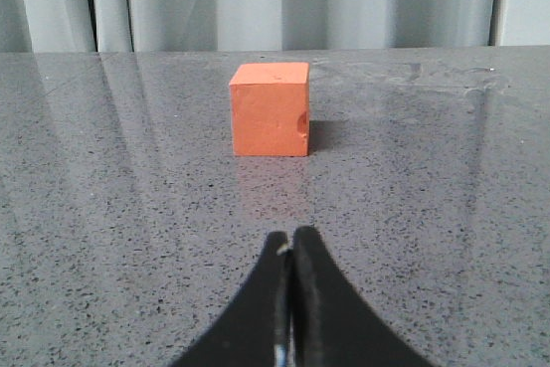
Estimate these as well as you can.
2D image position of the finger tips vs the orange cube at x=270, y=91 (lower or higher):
lower
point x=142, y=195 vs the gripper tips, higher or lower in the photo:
higher
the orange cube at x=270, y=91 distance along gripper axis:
0.262 m
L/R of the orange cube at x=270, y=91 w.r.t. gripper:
left
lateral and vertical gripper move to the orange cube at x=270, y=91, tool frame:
left: 0.020 m and down: 0.031 m
